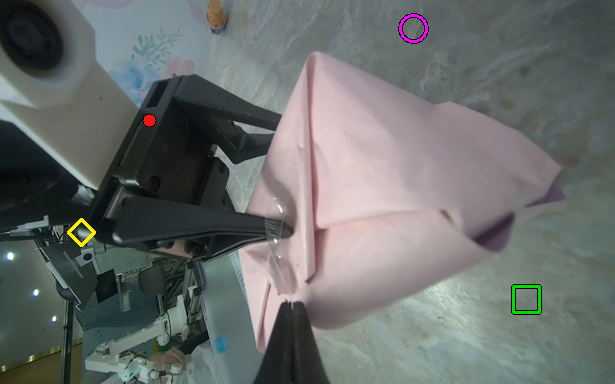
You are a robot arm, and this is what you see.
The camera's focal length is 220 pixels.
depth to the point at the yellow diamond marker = 108 millimetres.
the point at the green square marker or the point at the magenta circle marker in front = The point at the green square marker.
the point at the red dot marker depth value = 123 millimetres.
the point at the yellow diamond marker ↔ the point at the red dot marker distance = 64 millimetres.
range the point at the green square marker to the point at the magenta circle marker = 197 millimetres.
